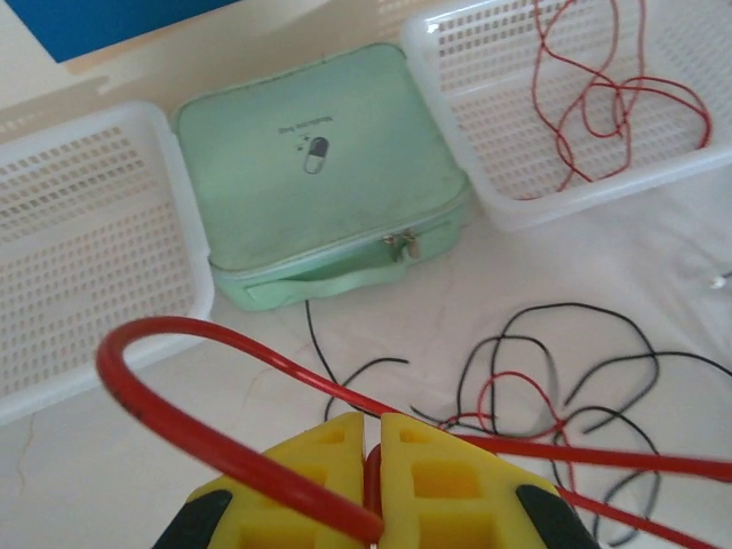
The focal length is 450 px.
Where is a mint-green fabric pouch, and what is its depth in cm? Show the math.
Position in the image: (332, 185)
Edge pixels: (202, 217), (445, 144)
Size in the image = sqrt((445 - 202)**2 + (217 - 144)**2) = 254 px
Real size ~ 22.3 cm
Depth = focal length * real size / size in the image = 450 * 22.3 / 254 = 39.5 cm
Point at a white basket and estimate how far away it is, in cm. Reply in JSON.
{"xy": [471, 50], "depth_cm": 50.4}
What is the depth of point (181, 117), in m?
0.443
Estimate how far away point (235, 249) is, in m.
0.374
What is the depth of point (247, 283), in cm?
37.8
